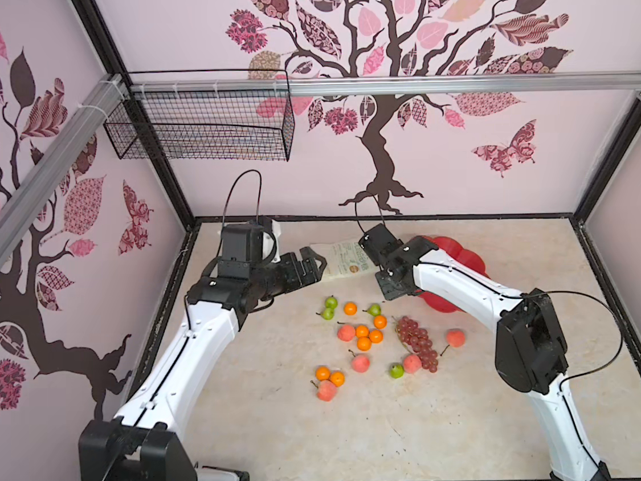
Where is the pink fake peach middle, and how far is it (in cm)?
(360, 363), 90.6 cm
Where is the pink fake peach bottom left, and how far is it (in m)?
(326, 391), 0.867 m
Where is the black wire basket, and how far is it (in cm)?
(142, 131), 97.5 cm
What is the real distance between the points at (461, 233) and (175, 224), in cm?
83.6
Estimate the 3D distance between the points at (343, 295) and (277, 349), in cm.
21.1
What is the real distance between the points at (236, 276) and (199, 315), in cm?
10.2
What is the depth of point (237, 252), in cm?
61.9
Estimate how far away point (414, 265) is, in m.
0.687
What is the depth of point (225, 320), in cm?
54.2
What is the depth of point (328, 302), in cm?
102.4
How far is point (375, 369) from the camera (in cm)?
93.7
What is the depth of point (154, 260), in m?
1.082
